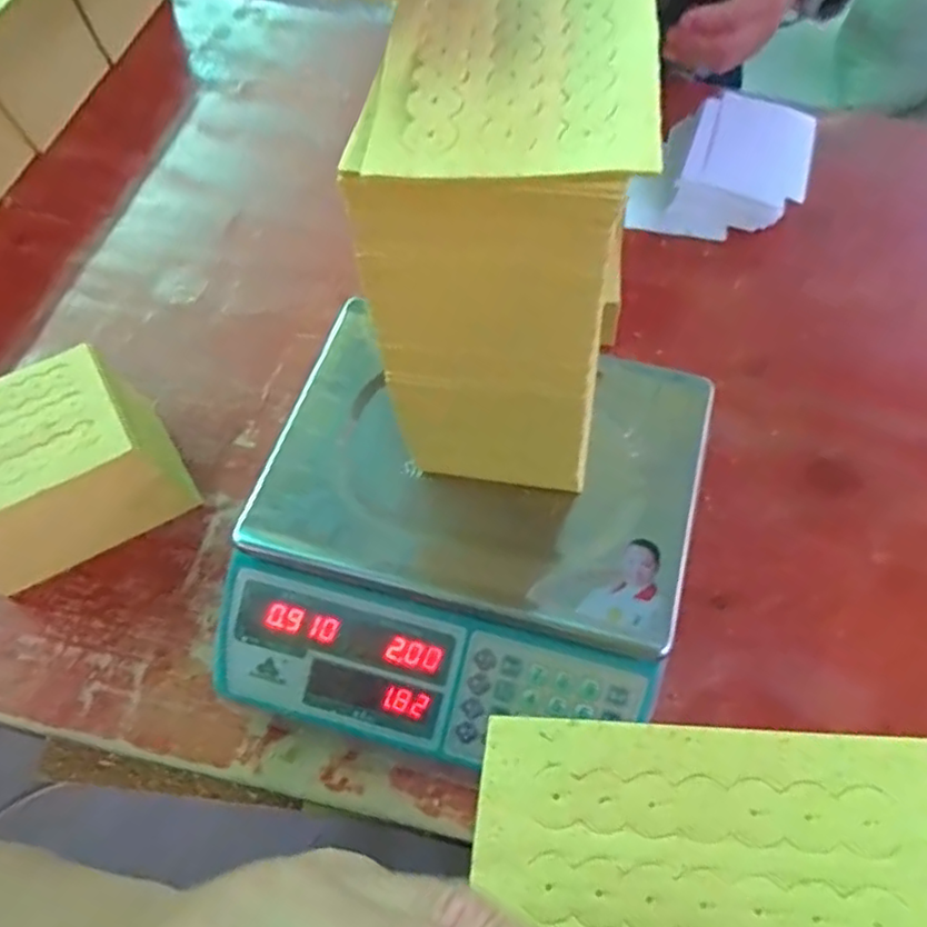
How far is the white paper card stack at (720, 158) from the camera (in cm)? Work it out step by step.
Opposite edges: (631, 180), (808, 180)
Actual size ≈ 19.6 cm
Apparent size = 808 - 631 = 177 px
Focal length ≈ 690 px
Depth = focal length * actual size / apparent size = 690 * 19.6 / 177 = 76.4 cm
